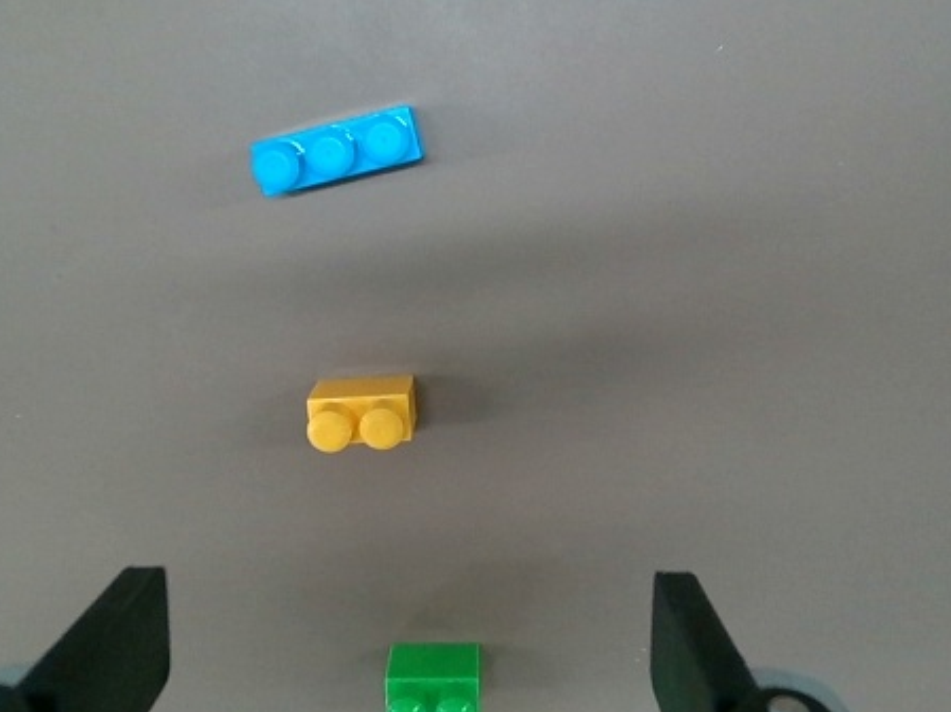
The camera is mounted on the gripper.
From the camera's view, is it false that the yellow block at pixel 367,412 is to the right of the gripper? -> yes
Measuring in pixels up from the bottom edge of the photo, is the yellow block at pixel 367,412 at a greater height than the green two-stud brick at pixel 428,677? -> yes
